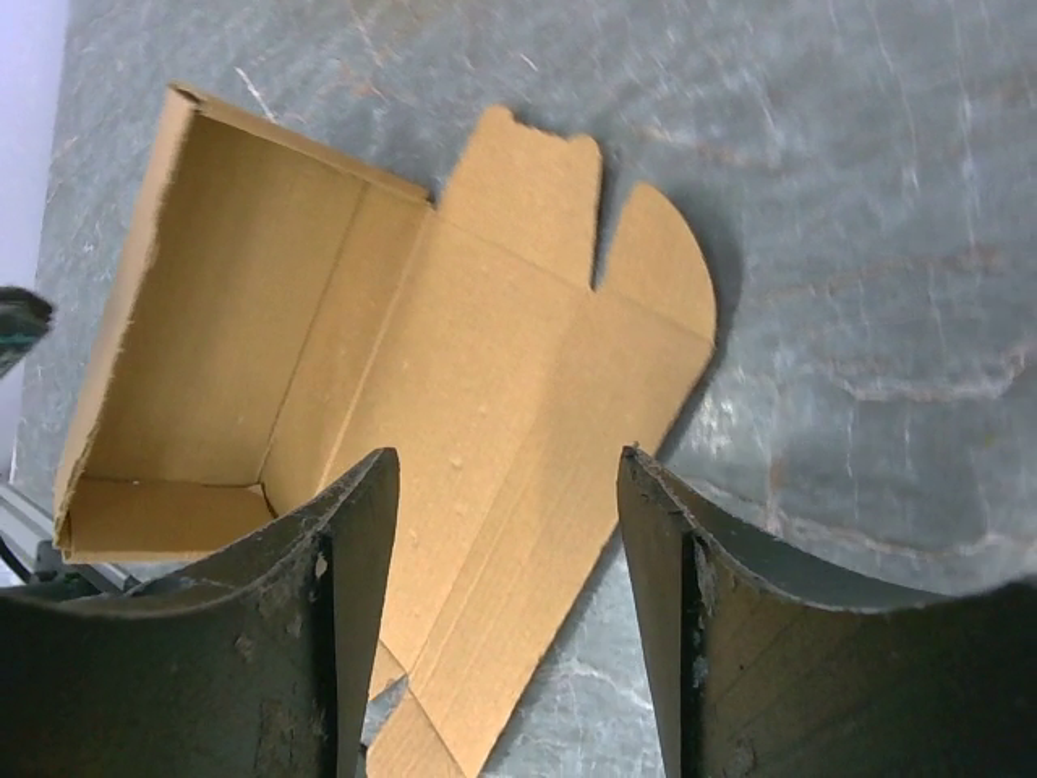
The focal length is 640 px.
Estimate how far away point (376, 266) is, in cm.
28.6
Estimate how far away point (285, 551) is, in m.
0.09
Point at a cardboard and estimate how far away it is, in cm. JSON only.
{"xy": [303, 316], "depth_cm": 30.7}
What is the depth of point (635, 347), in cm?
20.5
